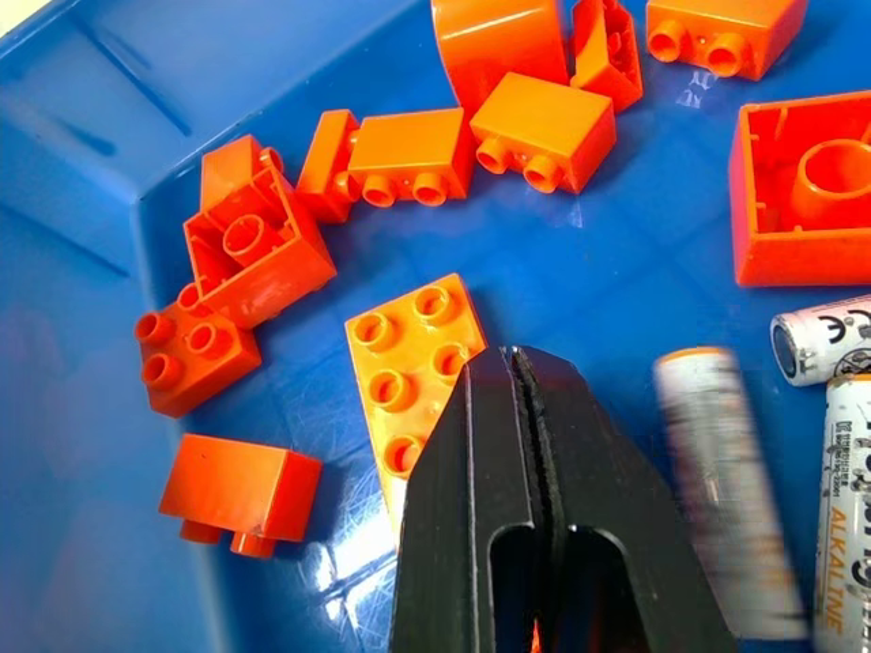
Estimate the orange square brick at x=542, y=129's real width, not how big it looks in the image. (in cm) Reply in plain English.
The width across the orange square brick at x=542, y=129 works out to 3.5 centimeters.
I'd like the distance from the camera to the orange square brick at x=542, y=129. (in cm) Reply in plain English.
The orange square brick at x=542, y=129 is at a depth of 13.0 centimeters.
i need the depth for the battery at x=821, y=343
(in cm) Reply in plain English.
Looking through the camera, the battery at x=821, y=343 is about 9.6 centimeters away.
